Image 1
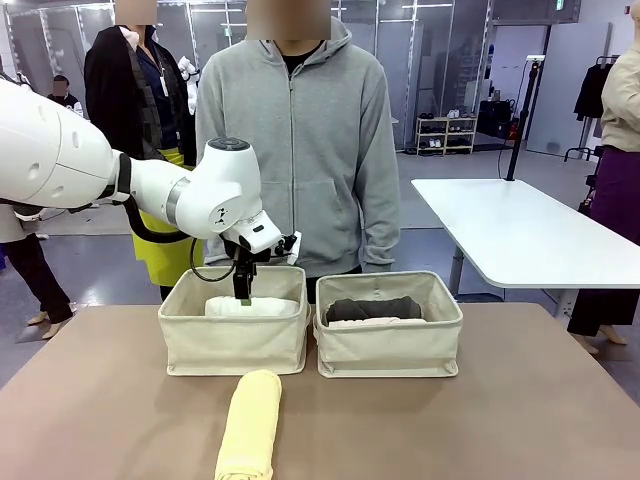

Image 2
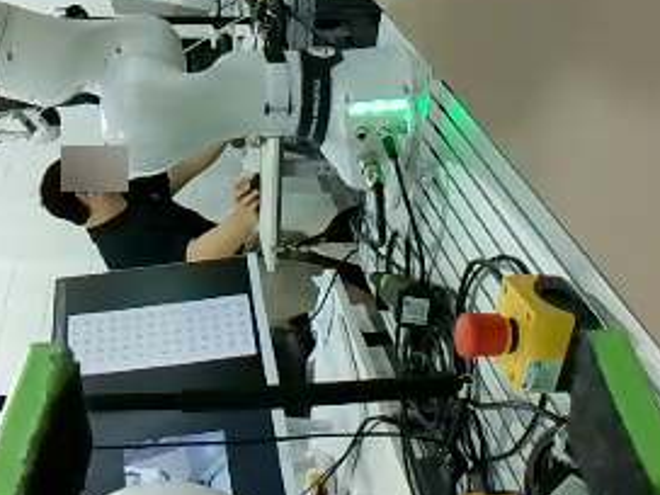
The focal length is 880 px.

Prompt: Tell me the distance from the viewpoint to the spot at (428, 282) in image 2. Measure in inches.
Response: Approximately 42.0 in

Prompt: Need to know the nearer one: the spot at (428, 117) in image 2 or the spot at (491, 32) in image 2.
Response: The spot at (491, 32) in image 2

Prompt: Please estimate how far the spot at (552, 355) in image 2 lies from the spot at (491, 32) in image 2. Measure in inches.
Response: Approximately 11.5 in

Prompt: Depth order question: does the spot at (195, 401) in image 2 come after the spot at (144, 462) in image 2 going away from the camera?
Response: No

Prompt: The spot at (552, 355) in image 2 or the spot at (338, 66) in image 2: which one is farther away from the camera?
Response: The spot at (338, 66) in image 2

